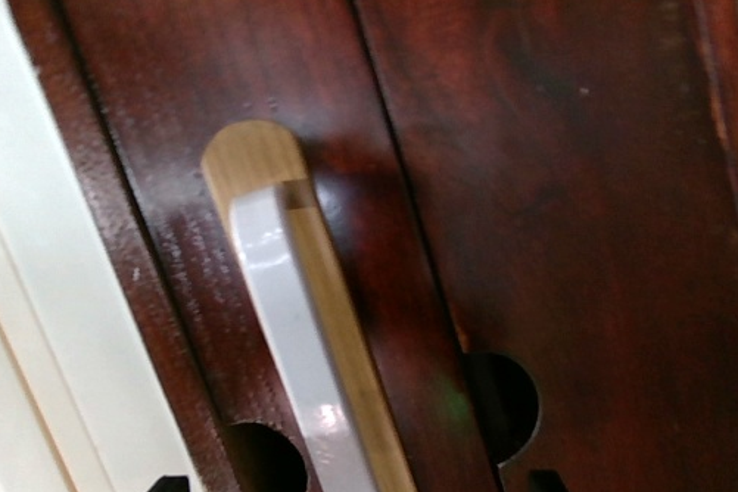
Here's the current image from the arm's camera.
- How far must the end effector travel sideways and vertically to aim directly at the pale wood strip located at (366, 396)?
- Right by 2 millimeters, up by 8 millimeters
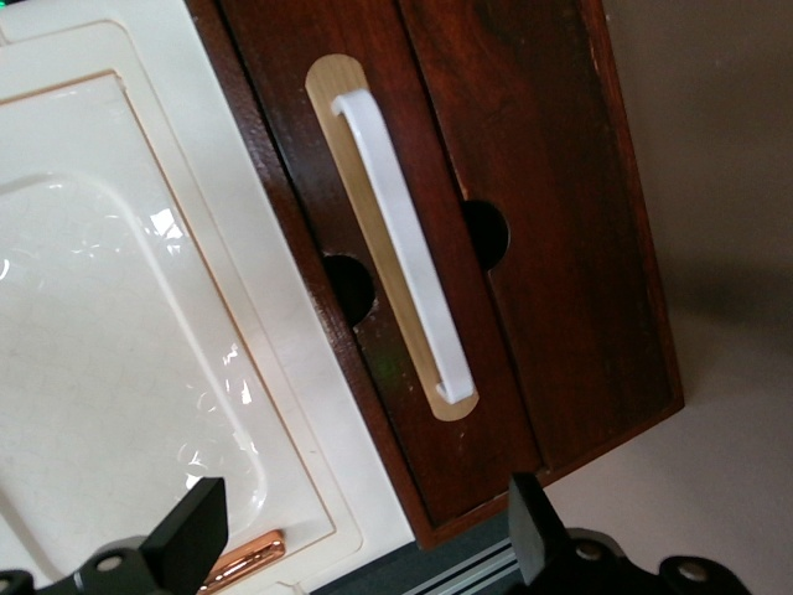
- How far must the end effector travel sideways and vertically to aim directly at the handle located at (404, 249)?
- Right by 14 millimeters, up by 67 millimeters
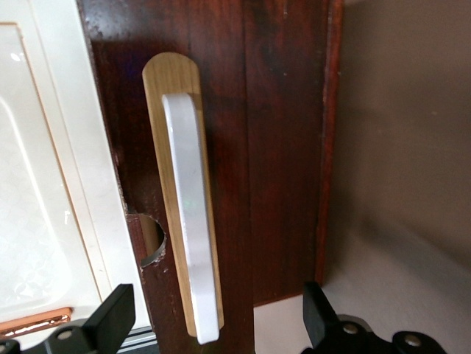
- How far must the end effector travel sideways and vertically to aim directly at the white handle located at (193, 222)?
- Left by 12 millimeters, up by 30 millimeters
